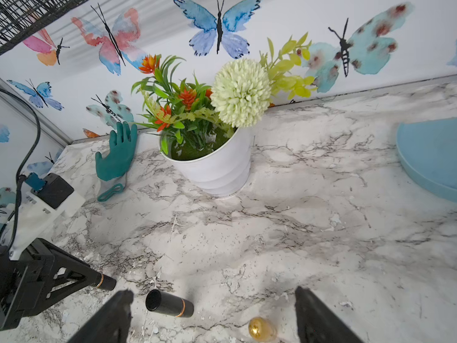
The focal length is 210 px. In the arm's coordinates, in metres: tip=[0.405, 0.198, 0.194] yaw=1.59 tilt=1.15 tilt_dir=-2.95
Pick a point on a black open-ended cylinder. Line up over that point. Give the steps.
Black open-ended cylinder: at (165, 304)
Going straight down, the gripper lands at: (255, 328)
Gap right in the image ≈ -0.094 m
Gap up in the image ≈ 0.023 m
Image right, in the arm's axes = (cos(yaw), sin(yaw)) = (cos(1.59), sin(1.59)) = (-0.019, 1.000)
Image up, in the arm's axes = (-sin(yaw), cos(yaw)) = (-1.000, -0.019)
Move = gap right · image right + gap up · image up = -0.094 · (-0.019, 1.000) + 0.023 · (-1.000, -0.019) = (-0.021, -0.094) m
New position = tip + move = (0.405, 0.198) + (-0.021, -0.094) = (0.384, 0.104) m
Distance to move = √((-0.021)² + (-0.094)²) = 0.096 m
Lined up to begin with (within 0.02 m)? 0.096 ≥ 0.02, so no
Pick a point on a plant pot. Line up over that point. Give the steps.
Plant pot: at (219, 172)
Going straight down, the gripper lands at: (255, 328)
Gap right in the image ≈ -0.023 m
Gap up in the image ≈ 0.161 m
Image right, in the arm's axes = (cos(yaw), sin(yaw)) = (cos(1.59), sin(1.59)) = (-0.019, 1.000)
Image up, in the arm's axes = (-sin(yaw), cos(yaw)) = (-1.000, -0.019)
Move = gap right · image right + gap up · image up = -0.023 · (-0.019, 1.000) + 0.161 · (-1.000, -0.019) = (-0.161, -0.026) m
New position = tip + move = (0.405, 0.198) + (-0.161, -0.026) = (0.244, 0.172) m
Distance to move = √((-0.161)² + (-0.026)²) = 0.163 m
Lined up to begin with (within 0.02 m)? 0.163 ≥ 0.02, so no
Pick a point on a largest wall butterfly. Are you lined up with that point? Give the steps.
Largest wall butterfly: at (220, 27)
Going straight down, the gripper lands at: (255, 328)
Gap right in the image ≈ 0.012 m, ignoring height (the point only appears left of the landing spot because of the viewpoint)
Gap up in the image ≈ 0.392 m
Image right, in the arm's axes = (cos(yaw), sin(yaw)) = (cos(1.59), sin(1.59)) = (-0.019, 1.000)
Image up, in the arm's axes = (-sin(yaw), cos(yaw)) = (-1.000, -0.019)
Move = gap right · image right + gap up · image up = 0.012 · (-0.019, 1.000) + 0.392 · (-1.000, -0.019) = (-0.392, 0.005) m
New position = tip + move = (0.405, 0.198) + (-0.392, 0.005) = (0.013, 0.203) m
Distance to move = √((-0.392)² + 0.005²) = 0.392 m
Lined up (within 0.02 m)? 0.392 ≥ 0.02, so no
